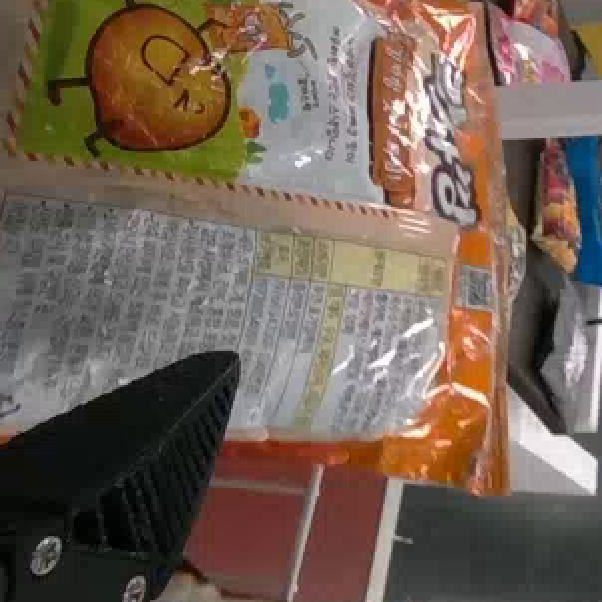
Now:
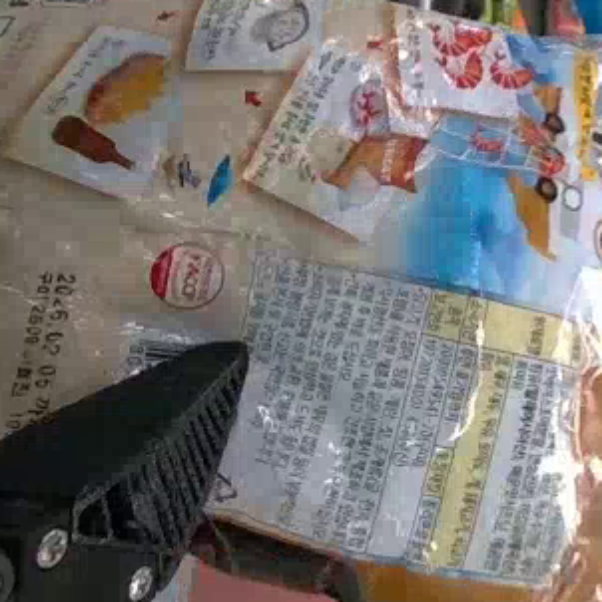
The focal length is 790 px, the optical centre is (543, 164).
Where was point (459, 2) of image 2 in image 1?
hidden
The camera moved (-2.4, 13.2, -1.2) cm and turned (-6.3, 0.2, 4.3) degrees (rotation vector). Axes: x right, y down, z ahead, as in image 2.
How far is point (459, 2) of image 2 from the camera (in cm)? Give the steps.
Same point in image 1: hidden, so can't triangulate
Estimated depth ≈ 102.0 cm
